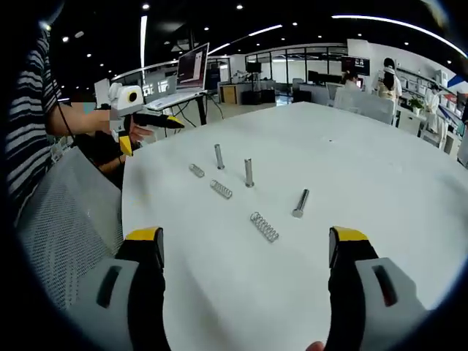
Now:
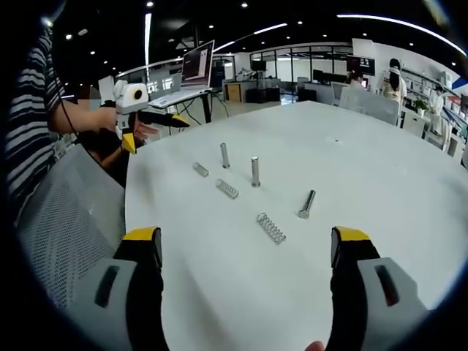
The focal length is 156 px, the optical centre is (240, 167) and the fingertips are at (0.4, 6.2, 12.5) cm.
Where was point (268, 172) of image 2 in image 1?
[261, 173]
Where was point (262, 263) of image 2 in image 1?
[256, 261]
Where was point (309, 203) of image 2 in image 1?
[303, 202]
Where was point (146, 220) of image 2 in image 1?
[142, 222]
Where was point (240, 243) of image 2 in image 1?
[235, 241]
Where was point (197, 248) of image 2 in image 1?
[193, 248]
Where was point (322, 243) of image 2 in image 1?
[317, 242]
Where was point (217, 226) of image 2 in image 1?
[212, 225]
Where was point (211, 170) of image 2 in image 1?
[207, 171]
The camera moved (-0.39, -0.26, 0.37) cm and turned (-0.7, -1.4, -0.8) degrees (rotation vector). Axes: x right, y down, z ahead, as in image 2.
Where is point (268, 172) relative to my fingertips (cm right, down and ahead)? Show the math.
Same point in image 1: (261, 173)
Lens distortion: small
Corrected for the turn = (261, 173) rotated by (0.7, 1.4, 0.8) degrees = (265, 171)
Shift in x = 265 - 268 = -3 px, too small to triangulate
Depth by eye ≈ 34.4 cm
Right of the camera ≈ 6.1 cm
Down from the camera ≈ 1.3 cm
Offset = (right, down, depth) - fingertips = (6.1, 1.3, 34.4) - (0.4, 6.2, 12.5) = (5.7, -4.9, 21.9) cm
Would closing now pinch that exact spot? no
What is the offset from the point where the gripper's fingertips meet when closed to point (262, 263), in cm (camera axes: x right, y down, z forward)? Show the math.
Same point in image 1: (256, 261)
Lens distortion: too large to triangulate
Depth by eye ≈ 16.6 cm
Right of the camera ≈ 2.7 cm
Down from the camera ≈ 12.1 cm
Offset = (right, down, depth) - fingertips = (2.7, 12.1, 16.6) - (0.4, 6.2, 12.5) = (2.3, 5.9, 4.1) cm
Would closing now pinch that exact spot? no
